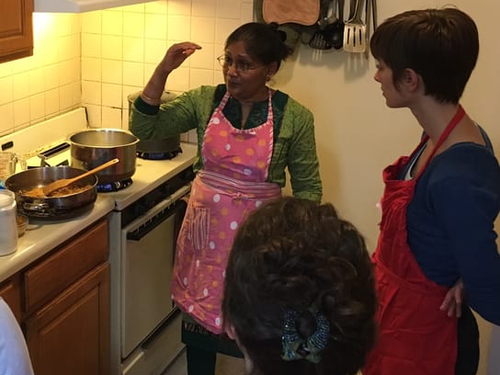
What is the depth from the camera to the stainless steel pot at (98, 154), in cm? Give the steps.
Opposite edges: (70, 155), (136, 155)
Physical size across the line of sight ≈ 24.2 cm
Size in pixels = 136 − 70 = 66 px
Focal length ≈ 730 px
Distance from the camera = focal length × physical size ÷ size in pixels = 730 × 24.2 ÷ 66 = 267.7 cm
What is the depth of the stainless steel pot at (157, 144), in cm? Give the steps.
Opposite edges: (169, 92), (169, 159)
Physical size across the line of sight ≈ 27.6 cm
Size in pixels = 159 − 92 = 67 px
Distance from the camera = focal length × physical size ÷ size in pixels = 730 × 27.6 ÷ 67 = 300.7 cm
